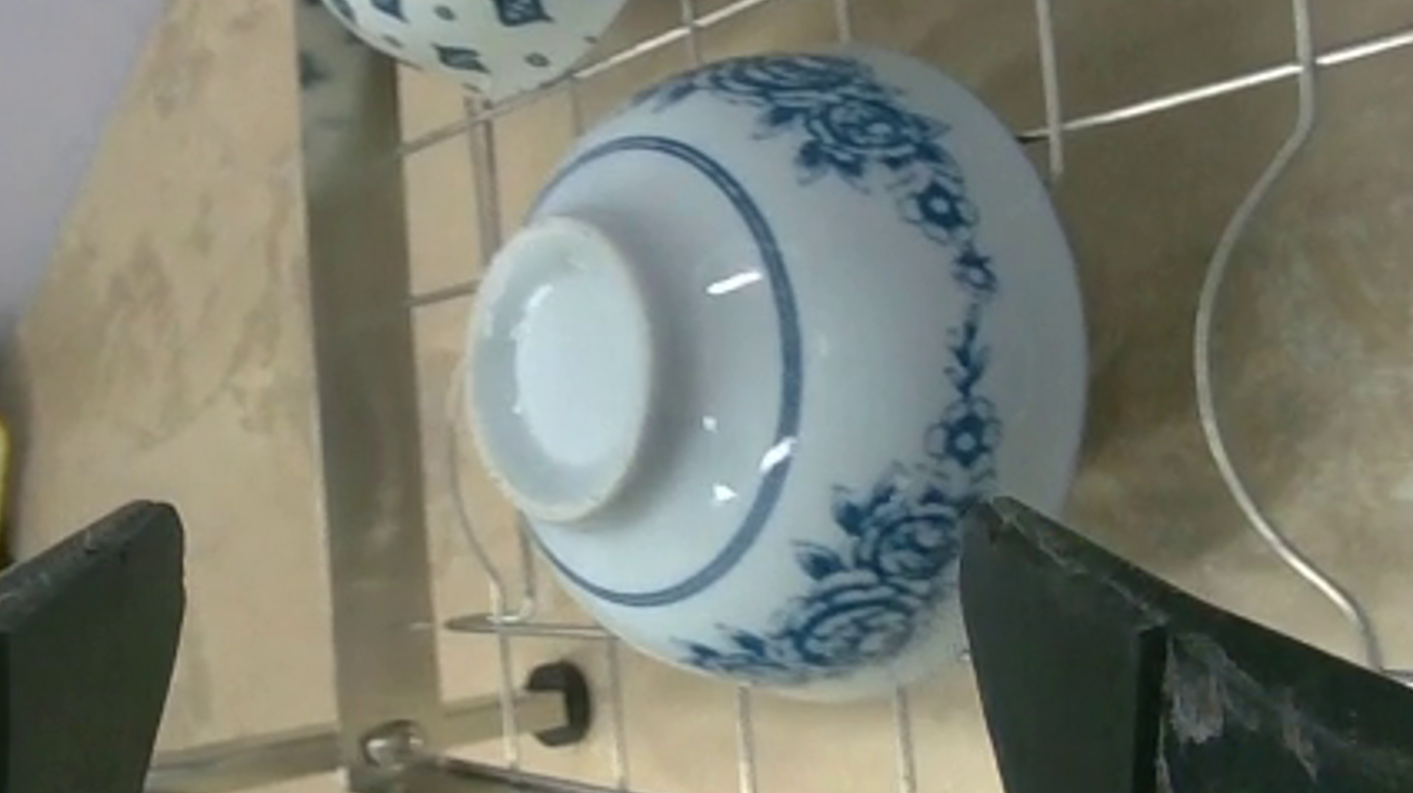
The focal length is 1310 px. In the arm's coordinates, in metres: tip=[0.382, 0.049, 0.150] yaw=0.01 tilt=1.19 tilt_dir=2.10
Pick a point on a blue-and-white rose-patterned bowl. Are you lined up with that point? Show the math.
Blue-and-white rose-patterned bowl: at (774, 328)
Spot straight below the gripper: (892, 515)
Offset right in the picture ≈ -0.010 m
Offset up in the picture ≈ 0.027 m
Picture right, in the arm's axes = (cos(yaw), sin(yaw)) = (cos(0.01), sin(0.01)) = (1.000, 0.010)
Picture up, in the arm's axes = (-sin(yaw), cos(yaw)) = (-0.010, 1.000)
Move = offset right × picture right + offset up × picture up = -0.010 × (1.000, 0.010) + 0.027 × (-0.010, 1.000) = (-0.010, 0.027) m
New position = tip + move = (0.382, 0.049) + (-0.010, 0.027) = (0.372, 0.076) m
Distance to move = √((-0.010)² + 0.027²) = 0.029 m
Lined up (within 0.02 m)? 0.029 ≥ 0.02, so no
